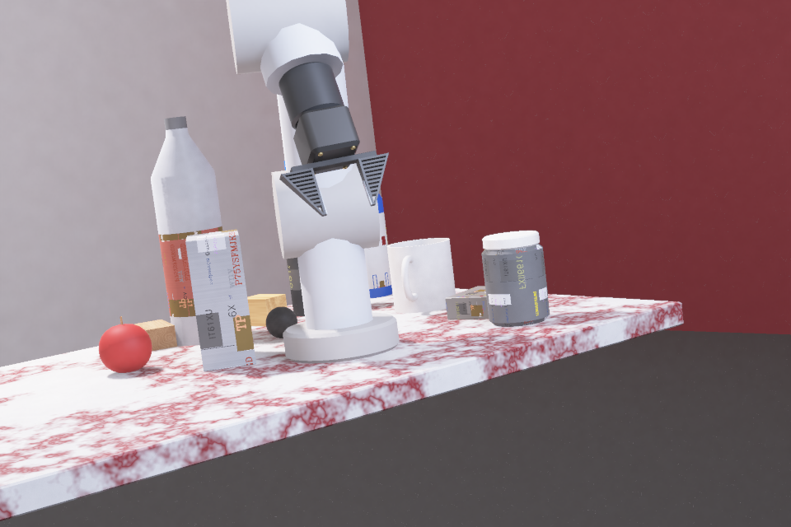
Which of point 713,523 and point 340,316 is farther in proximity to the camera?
point 713,523

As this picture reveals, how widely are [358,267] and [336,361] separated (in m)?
0.117

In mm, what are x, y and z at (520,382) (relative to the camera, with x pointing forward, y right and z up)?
(4627, 463, -442)

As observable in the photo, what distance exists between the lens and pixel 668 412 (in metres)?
3.941

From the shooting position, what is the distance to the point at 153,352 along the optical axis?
1692 mm

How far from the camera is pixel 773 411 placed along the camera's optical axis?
150.12 inches

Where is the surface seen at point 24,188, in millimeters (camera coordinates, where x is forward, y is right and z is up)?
(4869, -1449, 291)

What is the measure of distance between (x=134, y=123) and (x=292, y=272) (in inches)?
140.65

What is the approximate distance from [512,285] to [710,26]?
368.0 cm

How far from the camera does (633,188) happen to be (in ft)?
17.344

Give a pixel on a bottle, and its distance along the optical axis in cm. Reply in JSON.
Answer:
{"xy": [181, 217], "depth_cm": 168.6}

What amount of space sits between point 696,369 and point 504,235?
10.173 feet

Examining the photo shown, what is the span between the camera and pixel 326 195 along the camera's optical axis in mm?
1456

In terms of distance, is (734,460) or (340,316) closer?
(340,316)

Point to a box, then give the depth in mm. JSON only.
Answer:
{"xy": [220, 300], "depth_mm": 1495}

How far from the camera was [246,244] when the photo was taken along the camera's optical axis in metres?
5.674

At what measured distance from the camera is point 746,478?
126.29 inches

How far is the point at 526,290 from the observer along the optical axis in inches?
60.74

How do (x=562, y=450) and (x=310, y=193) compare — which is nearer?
(x=310, y=193)
